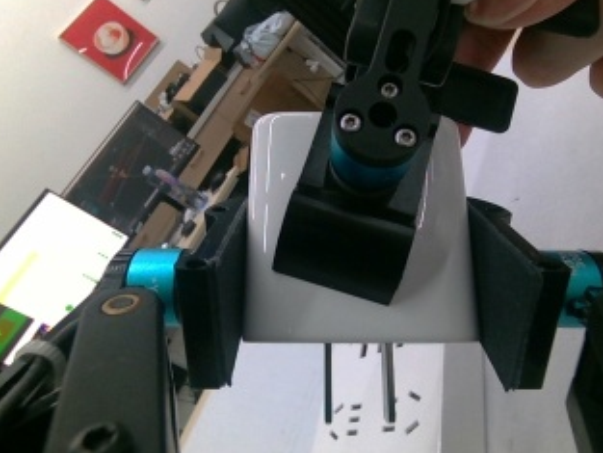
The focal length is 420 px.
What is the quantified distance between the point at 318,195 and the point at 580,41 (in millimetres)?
89

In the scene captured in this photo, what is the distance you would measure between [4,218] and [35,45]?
1.232 meters

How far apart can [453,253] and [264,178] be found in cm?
4.6

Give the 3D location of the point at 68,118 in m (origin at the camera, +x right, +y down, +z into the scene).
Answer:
(-1.633, -0.758, 2.978)

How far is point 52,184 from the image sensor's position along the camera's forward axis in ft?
9.430

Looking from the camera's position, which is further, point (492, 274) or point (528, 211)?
point (528, 211)

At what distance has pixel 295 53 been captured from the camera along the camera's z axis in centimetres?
283.9

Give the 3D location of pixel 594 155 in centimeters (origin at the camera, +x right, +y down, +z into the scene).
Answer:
(15.8, -3.8, 21.8)

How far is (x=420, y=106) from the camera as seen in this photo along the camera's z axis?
82 millimetres

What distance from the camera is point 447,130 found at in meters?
0.104

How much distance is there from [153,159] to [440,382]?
1820mm

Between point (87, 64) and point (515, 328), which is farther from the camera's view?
point (87, 64)

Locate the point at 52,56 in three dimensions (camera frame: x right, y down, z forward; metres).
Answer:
(-1.751, -1.198, 2.992)

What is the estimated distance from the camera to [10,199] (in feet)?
9.058

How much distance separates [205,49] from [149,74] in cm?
48.1

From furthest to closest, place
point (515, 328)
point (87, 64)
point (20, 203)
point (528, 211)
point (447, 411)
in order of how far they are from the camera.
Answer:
point (87, 64)
point (20, 203)
point (528, 211)
point (447, 411)
point (515, 328)

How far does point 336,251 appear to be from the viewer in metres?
0.094

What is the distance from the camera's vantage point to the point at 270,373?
1.249 ft

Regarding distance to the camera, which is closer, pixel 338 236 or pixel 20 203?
pixel 338 236

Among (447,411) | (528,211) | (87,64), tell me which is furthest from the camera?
(87,64)

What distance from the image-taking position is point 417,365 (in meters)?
0.199

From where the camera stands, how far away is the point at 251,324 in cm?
8.8

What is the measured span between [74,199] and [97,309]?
184.3 cm
